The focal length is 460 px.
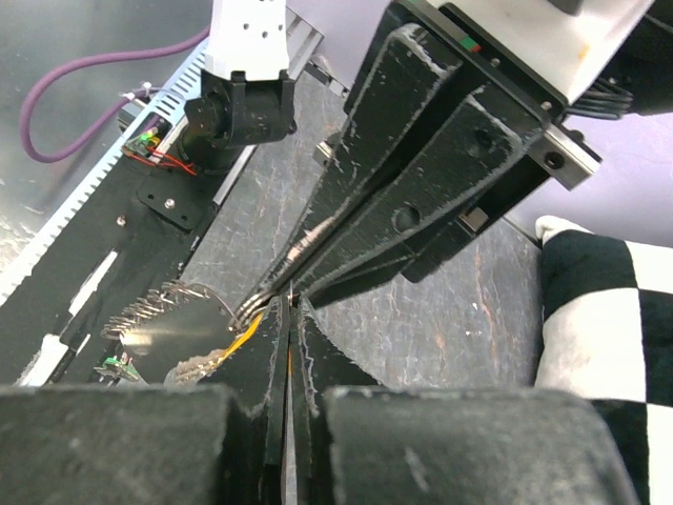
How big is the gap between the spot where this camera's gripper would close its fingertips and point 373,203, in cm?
4.3

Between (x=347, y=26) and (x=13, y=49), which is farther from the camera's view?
(x=347, y=26)

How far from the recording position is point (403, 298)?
1.994ft

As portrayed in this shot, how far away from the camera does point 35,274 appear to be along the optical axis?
0.380 meters

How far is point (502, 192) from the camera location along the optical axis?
0.172 m

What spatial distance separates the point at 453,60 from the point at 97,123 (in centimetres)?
43.9

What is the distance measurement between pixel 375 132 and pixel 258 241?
388 mm

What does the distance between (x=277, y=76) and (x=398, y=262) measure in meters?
0.268

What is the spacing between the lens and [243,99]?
38.6 centimetres

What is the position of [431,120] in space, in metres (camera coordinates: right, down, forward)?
(0.028, -0.040, 0.140)

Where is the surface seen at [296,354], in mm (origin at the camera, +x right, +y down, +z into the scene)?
(-9, 21, 95)

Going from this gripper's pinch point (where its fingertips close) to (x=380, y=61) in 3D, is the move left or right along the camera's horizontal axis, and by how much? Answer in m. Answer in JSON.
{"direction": "right", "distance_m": 0.028}

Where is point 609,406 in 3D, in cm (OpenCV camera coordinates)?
(30.7, 17.5, 54.1)

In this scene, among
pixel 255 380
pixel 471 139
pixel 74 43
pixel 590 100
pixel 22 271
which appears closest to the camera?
pixel 255 380

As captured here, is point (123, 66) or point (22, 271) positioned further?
point (123, 66)

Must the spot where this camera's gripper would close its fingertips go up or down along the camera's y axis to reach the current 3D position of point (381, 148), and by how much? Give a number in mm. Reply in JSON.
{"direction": "up", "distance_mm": 50}

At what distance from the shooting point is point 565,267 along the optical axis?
0.706 metres

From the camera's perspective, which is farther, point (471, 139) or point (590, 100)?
point (590, 100)

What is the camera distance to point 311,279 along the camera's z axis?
0.163 metres

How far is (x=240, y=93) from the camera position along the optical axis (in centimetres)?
38.0

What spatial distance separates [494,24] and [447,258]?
0.089 meters

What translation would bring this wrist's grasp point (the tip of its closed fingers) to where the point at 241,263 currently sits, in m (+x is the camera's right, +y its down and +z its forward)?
(-0.091, -0.005, 0.349)

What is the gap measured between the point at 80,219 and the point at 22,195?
0.054 m

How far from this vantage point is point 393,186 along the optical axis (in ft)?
0.486

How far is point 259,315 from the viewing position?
0.162 m

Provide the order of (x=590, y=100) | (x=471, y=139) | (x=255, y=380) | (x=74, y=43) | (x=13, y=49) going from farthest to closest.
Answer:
(x=74, y=43)
(x=13, y=49)
(x=590, y=100)
(x=471, y=139)
(x=255, y=380)

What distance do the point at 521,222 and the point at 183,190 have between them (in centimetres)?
59.6
